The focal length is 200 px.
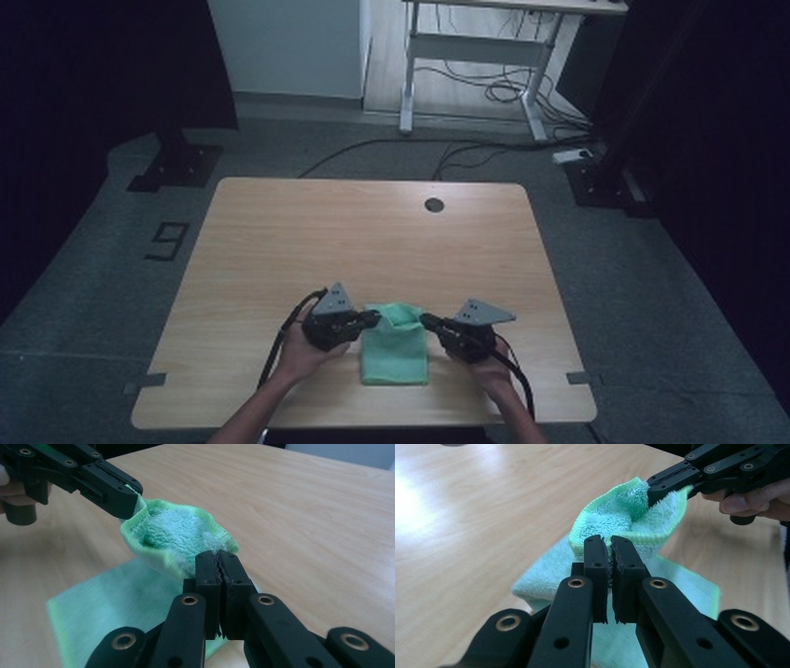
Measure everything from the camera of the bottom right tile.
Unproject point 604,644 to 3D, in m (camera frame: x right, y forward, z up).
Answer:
(0.010, 0.149, -0.066)

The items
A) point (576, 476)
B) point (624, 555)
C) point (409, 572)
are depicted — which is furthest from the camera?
point (576, 476)

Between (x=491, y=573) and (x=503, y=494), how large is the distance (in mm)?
126

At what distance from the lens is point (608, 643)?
0.490 feet

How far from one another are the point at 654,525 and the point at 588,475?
0.692 feet

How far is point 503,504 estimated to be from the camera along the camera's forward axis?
0.25 meters

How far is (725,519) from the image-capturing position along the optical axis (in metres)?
0.28

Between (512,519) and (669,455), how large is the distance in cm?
34.0

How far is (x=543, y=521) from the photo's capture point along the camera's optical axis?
0.23 m

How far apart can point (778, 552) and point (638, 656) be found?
232 millimetres

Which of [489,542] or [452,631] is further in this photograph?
[489,542]

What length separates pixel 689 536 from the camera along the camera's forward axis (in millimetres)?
246

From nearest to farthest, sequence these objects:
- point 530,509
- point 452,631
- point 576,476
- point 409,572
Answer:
point 452,631, point 409,572, point 530,509, point 576,476

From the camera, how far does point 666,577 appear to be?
0.20 meters

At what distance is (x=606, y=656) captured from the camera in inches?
5.69

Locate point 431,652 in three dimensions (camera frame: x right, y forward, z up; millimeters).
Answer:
(-109, 136, -66)

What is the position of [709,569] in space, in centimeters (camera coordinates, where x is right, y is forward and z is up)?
(12.6, 21.4, -1.5)

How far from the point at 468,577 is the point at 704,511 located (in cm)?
30.4

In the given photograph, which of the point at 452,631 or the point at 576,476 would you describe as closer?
the point at 452,631

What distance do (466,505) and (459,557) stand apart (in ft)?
0.27

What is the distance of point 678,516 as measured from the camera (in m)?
0.13

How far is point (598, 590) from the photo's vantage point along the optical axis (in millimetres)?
85

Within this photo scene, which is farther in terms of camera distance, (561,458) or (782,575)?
(561,458)
